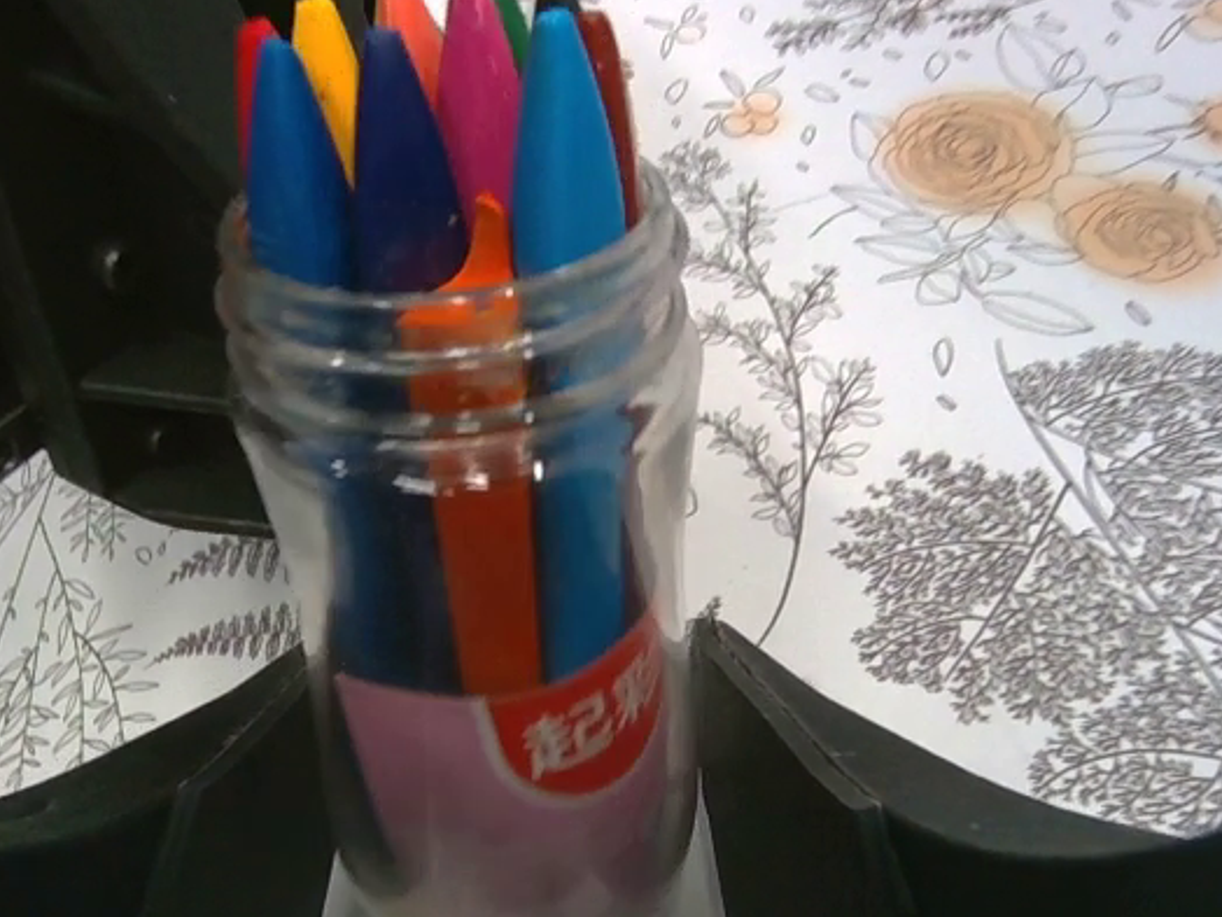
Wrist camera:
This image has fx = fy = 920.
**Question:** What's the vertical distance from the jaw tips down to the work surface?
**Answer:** 1.9 cm

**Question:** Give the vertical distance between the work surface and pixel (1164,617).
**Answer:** 0.0 cm

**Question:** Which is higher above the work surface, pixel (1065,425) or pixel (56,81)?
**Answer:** pixel (56,81)

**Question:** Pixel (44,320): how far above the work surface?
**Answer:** 8.5 cm

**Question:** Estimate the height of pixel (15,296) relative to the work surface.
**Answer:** 8.7 cm

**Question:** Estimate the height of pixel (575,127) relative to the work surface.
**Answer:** 10.6 cm

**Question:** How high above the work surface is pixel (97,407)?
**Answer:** 6.9 cm

